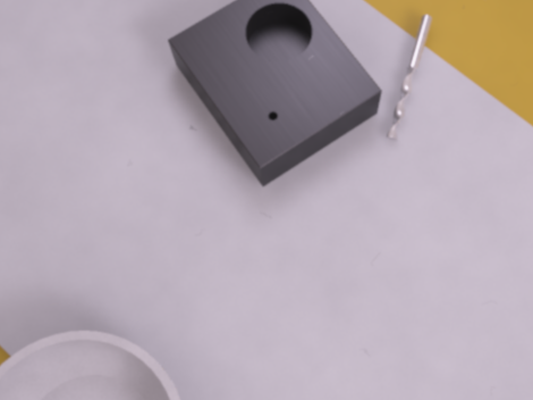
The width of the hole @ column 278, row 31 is 32 mm.
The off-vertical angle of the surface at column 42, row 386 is 50°.
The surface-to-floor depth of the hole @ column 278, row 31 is 15 mm.
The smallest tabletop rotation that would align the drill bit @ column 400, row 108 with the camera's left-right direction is 72°.
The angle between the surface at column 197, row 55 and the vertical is 90°.
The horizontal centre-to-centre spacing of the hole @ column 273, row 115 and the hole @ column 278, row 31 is 45 mm.
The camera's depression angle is 71°.
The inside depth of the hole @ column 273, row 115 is 6 mm.
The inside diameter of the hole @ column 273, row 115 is 4 mm.
